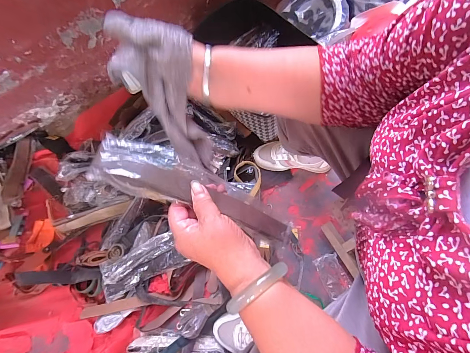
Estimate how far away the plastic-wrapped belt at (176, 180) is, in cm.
32.7
